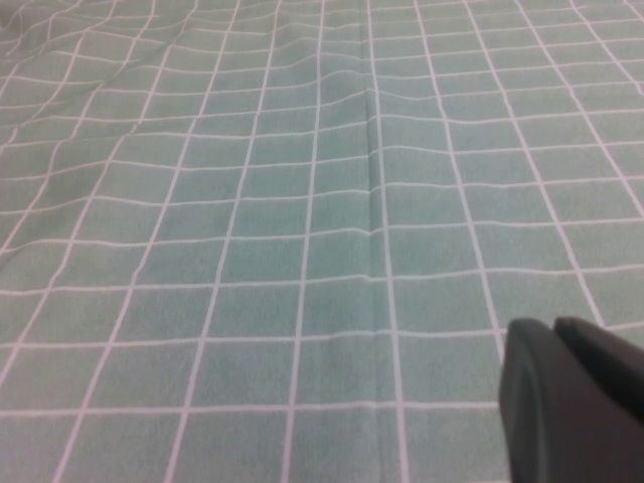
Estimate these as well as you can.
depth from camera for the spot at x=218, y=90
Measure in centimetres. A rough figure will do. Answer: From the viewpoint of this photo, the spot at x=218, y=90 is 50 centimetres away.
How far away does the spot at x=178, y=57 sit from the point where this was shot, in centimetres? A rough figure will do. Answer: In this image, the depth of the spot at x=178, y=57 is roughly 55 centimetres.
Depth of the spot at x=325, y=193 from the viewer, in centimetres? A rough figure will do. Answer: Relative to the camera, the spot at x=325, y=193 sits at a depth of 38 centimetres.
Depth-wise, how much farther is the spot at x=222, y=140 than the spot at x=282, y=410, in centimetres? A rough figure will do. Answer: Seen from the camera, the spot at x=222, y=140 lies further off than the spot at x=282, y=410 by about 18 centimetres.
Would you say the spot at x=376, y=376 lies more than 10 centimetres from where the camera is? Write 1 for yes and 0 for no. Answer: 1
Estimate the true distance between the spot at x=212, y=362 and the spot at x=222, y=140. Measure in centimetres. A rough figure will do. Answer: A straight line from the spot at x=212, y=362 to the spot at x=222, y=140 would be 21 centimetres long.
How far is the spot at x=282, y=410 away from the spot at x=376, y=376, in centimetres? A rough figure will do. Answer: Going straight from the spot at x=282, y=410 to the spot at x=376, y=376 covers 4 centimetres.
